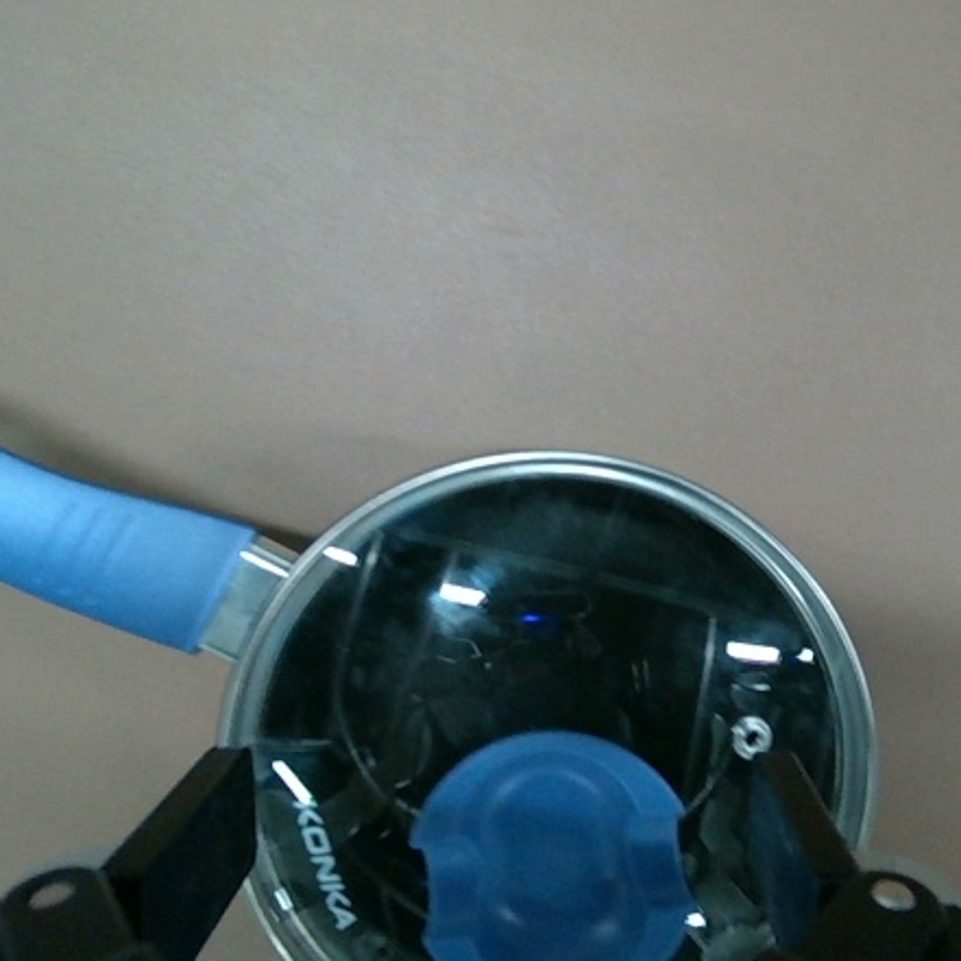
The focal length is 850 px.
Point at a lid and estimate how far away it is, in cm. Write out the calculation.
Location: (530, 591)
Endpoints: (229, 707), (868, 707)
Apparent size = 868 − 229 = 639 px
Real size ≈ 16.6 cm
Distance = focal length × real size / apparent size = 850 × 16.6 / 639 = 22.1 cm
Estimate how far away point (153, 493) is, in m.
0.300
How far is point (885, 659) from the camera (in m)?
0.313
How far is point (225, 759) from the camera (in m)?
0.142
